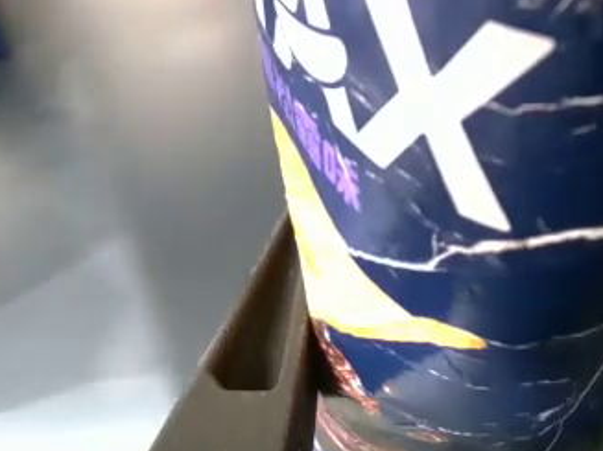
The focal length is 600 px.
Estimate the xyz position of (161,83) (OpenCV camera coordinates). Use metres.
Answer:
(-0.055, -0.058, 0.261)

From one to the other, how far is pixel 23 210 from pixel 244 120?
8.3cm

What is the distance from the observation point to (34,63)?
28.0 centimetres

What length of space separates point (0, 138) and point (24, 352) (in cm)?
9.9

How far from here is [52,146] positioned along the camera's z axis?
0.25 meters

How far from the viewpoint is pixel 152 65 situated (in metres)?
0.27

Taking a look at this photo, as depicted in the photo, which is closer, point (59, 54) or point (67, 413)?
point (67, 413)

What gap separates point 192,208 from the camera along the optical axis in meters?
0.22

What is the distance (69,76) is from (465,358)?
24.6cm

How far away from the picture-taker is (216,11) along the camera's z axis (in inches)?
11.25

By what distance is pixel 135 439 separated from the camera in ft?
0.56

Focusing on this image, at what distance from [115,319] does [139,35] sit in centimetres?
14.3

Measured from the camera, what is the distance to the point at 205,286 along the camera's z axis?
0.648 ft

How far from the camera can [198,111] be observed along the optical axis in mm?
248

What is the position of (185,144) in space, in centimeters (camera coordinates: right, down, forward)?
(-4.2, -3.0, 23.7)

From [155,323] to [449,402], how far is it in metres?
0.13

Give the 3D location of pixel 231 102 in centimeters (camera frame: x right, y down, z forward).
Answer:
(-2.6, -4.9, 24.8)

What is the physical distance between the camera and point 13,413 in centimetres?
17.8
